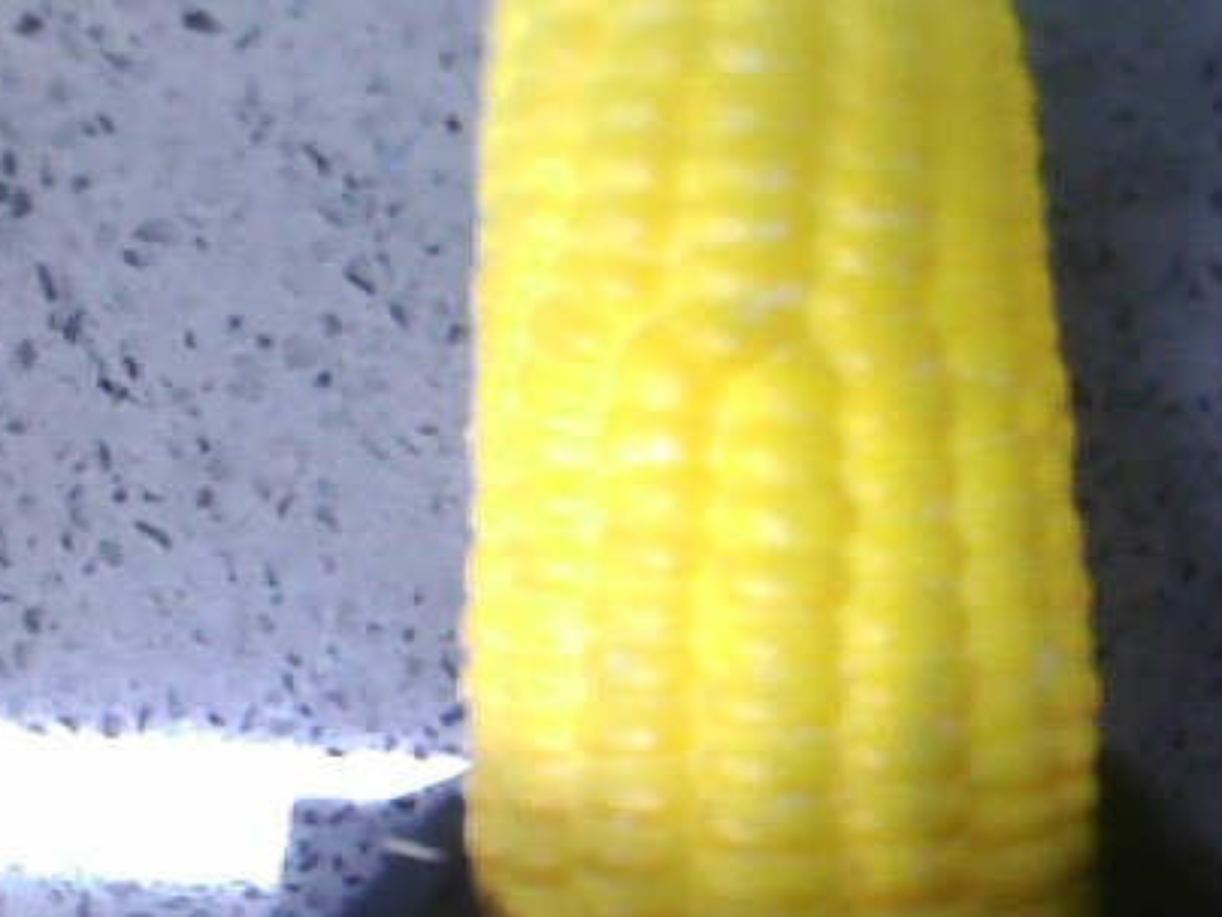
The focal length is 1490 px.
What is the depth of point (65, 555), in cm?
14.1
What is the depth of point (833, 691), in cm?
8.8
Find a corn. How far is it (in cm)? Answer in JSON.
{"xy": [787, 691], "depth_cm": 8.7}
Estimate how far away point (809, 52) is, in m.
0.095
